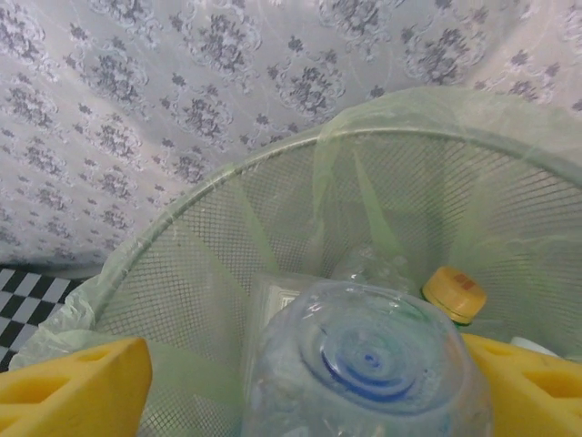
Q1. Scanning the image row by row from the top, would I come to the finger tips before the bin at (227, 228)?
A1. no

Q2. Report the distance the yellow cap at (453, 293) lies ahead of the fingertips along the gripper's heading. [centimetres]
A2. around 8.6 centimetres

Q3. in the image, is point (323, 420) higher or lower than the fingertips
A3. lower

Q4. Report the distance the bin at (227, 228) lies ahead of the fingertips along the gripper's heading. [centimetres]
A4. around 13.6 centimetres

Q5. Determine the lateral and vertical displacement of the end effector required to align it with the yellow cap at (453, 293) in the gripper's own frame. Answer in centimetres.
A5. 8.7 centimetres to the right, 4.6 centimetres down

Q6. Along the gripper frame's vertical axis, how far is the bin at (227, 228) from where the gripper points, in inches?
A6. 1.2 inches down

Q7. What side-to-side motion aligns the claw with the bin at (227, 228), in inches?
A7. 1.7 inches to the left

